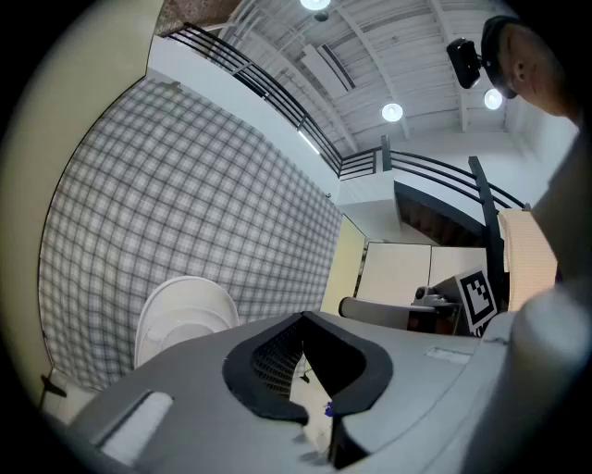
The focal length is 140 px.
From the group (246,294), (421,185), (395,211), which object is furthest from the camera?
(395,211)

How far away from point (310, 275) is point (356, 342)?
3.506 feet

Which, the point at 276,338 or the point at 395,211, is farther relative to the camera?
the point at 395,211

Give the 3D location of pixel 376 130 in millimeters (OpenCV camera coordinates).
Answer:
(2224, -3029, 3090)

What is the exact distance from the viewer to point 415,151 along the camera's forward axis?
273.2 centimetres

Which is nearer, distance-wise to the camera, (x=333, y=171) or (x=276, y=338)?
(x=276, y=338)

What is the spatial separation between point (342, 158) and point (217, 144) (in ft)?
10.406

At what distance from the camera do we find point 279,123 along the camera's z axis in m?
1.649

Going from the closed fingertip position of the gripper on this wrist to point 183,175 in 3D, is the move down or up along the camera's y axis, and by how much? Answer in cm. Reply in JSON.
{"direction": "up", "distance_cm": 33.2}

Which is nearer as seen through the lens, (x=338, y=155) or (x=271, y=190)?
(x=271, y=190)

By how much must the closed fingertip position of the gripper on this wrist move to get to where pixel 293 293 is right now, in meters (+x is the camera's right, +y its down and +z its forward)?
(-0.043, 0.356, 0.863)

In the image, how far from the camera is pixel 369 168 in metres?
2.429

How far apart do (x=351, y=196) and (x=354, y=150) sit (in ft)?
8.528

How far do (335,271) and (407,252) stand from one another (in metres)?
1.063

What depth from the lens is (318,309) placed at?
3.919ft

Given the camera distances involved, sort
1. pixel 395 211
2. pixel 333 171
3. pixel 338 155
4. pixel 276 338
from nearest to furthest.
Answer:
1. pixel 276 338
2. pixel 395 211
3. pixel 333 171
4. pixel 338 155

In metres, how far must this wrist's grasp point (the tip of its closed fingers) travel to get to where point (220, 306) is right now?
0.453

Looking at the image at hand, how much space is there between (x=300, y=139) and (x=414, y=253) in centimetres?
231.1

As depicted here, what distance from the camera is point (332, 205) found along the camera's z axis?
129.5 centimetres

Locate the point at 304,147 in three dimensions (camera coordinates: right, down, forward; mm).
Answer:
(100, -1436, 2005)

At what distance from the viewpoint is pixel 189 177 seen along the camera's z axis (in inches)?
19.98

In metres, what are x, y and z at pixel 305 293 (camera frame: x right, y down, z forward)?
(0.057, 0.441, 1.065)

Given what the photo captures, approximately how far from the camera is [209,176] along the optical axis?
1.860 feet

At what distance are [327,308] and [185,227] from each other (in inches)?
52.55

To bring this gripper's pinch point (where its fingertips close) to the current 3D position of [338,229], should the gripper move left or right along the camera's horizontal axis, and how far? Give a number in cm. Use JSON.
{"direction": "right", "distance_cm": 39.1}

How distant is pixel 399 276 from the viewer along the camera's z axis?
1492 mm

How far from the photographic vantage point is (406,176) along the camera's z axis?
6.237 ft
